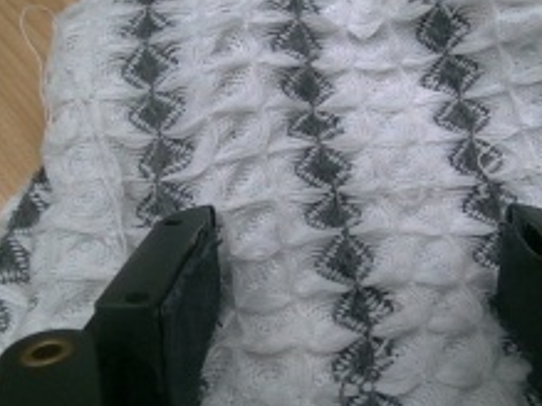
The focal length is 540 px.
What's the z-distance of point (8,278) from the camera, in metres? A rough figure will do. 0.11 metres.
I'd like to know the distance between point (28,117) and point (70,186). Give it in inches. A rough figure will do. 1 inch.
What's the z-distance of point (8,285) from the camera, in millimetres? 113 millimetres.
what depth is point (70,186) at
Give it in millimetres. 124 millimetres.
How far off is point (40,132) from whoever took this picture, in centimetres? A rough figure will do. 13 centimetres.
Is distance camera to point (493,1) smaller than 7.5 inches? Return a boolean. True
